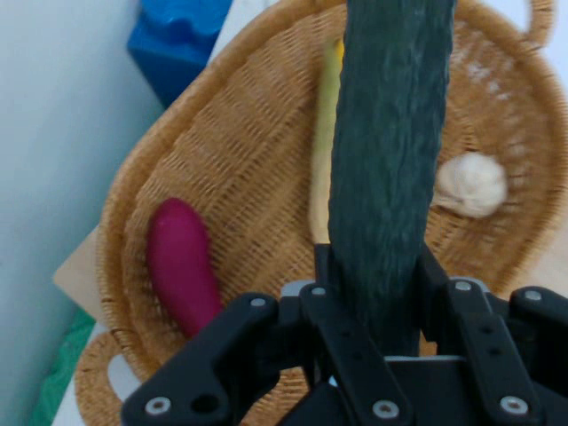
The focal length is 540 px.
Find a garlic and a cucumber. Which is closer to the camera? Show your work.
Garlic: pixel (470, 185), depth ≈ 38.8 cm
Cucumber: pixel (390, 168), depth ≈ 15.3 cm
Depths: 15.3 < 38.8
Closer to the camera: cucumber
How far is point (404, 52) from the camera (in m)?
0.144
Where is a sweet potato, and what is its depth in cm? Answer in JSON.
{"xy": [183, 267], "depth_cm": 39.0}
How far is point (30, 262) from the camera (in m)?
0.617
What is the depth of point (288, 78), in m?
0.456
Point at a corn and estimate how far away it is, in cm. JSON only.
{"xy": [324, 161], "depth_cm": 39.8}
